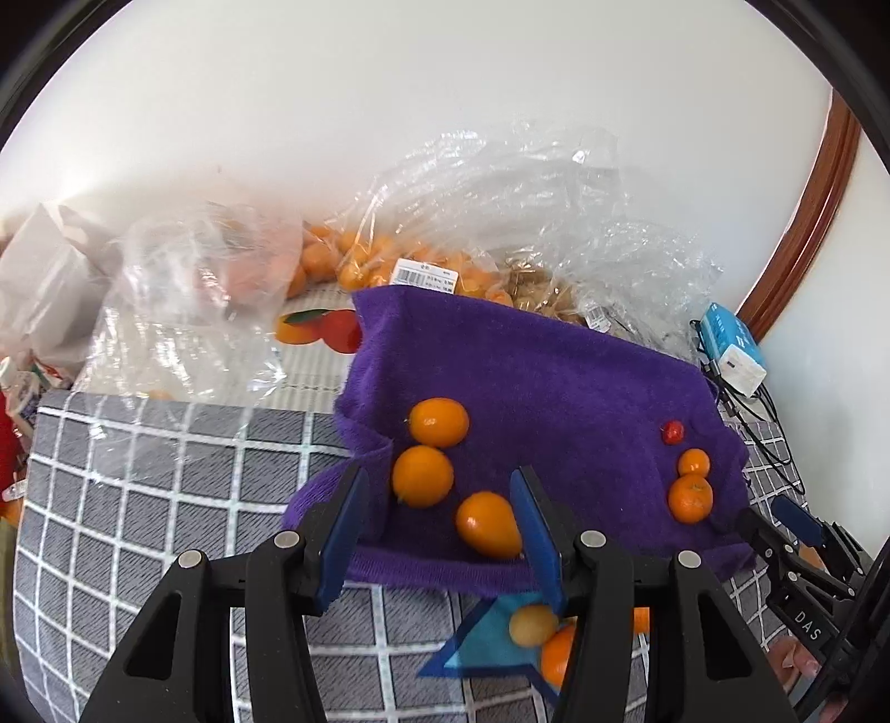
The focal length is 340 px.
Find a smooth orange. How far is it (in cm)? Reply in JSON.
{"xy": [690, 495], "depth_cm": 19.9}
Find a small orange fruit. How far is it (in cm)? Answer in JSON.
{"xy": [421, 470], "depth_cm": 17.5}
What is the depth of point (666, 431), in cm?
25.6
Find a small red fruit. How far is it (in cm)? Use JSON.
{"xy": [672, 432], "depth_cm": 25.1}
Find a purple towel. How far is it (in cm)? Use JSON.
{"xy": [573, 402], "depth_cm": 26.7}
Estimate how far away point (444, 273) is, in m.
0.288
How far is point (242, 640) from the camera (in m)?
0.117
